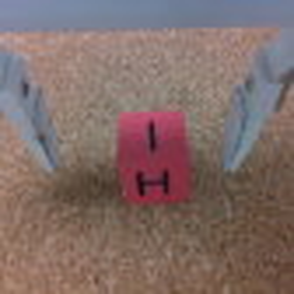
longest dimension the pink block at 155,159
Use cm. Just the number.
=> 4.4
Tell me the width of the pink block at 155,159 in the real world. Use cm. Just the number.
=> 3.1
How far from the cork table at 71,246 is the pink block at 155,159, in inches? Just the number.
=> 2.6
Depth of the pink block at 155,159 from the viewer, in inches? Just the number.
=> 6.4
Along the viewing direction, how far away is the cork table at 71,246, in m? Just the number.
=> 0.186
